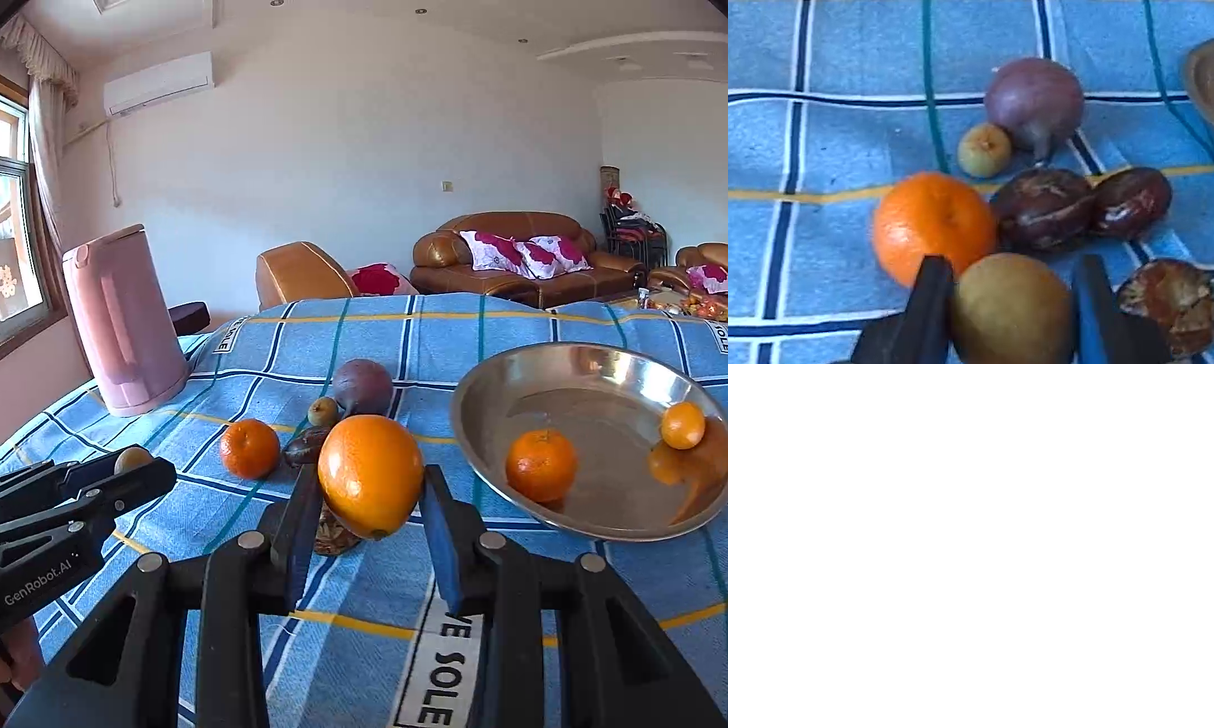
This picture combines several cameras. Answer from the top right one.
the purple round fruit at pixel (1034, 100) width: 5.2 centimetres.
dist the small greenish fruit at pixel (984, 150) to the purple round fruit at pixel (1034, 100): 3.6 centimetres.
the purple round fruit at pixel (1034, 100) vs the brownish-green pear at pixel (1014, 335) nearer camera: The brownish-green pear.
